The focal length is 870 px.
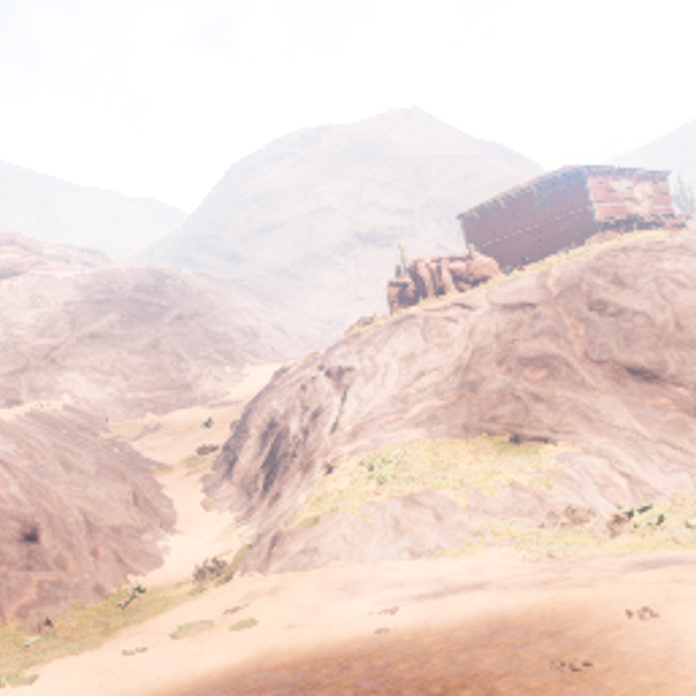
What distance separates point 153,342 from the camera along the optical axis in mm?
61599

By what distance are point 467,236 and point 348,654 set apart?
4041 cm

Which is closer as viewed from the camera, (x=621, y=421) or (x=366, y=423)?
(x=621, y=421)

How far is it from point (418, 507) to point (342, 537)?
2.14m

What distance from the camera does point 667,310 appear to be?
30.1 metres

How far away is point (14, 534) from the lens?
26056 millimetres

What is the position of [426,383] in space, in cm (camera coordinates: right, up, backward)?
(257, -135, -3083)

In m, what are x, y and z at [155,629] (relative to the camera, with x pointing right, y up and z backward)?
(-4.78, -6.98, -20.56)

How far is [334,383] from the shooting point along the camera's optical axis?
34.3 meters

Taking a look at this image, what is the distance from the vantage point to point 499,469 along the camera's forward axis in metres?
24.0

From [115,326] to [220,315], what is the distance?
8.64 metres

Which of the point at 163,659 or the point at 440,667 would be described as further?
the point at 163,659

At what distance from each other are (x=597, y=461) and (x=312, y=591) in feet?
29.0

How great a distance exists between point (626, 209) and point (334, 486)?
1218 inches

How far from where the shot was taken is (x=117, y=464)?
3703cm

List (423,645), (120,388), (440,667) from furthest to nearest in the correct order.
(120,388) → (423,645) → (440,667)

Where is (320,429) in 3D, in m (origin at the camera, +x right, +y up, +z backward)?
(-1.15, -3.11, -32.06)

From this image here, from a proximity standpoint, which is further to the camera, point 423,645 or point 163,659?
point 163,659

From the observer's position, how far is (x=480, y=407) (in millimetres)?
28438

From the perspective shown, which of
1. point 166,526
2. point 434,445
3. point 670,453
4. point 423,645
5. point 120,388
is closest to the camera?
point 423,645

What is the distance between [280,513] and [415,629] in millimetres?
12592

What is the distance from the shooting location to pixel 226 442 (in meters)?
43.4

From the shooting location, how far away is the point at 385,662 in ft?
47.0
